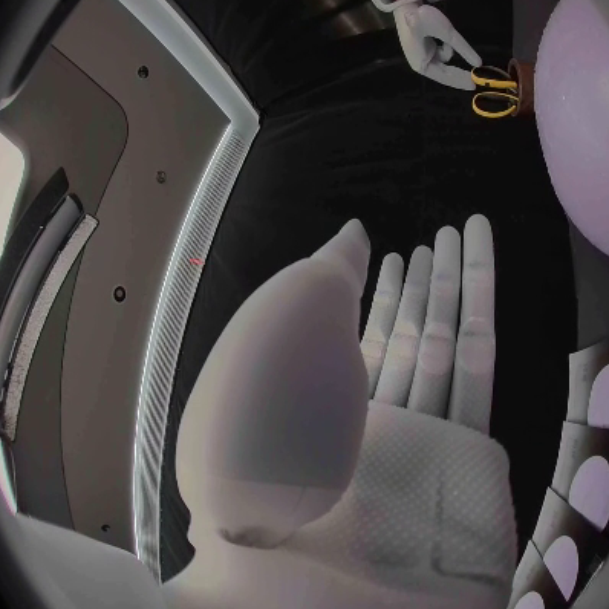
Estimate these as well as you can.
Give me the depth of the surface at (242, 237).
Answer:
1183 mm.
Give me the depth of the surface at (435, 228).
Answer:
583 mm.
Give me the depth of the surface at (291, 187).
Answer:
1046 mm.
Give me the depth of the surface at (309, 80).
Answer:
1086 mm.
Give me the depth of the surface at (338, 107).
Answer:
1000 mm.
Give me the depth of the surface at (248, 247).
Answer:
1128 mm.
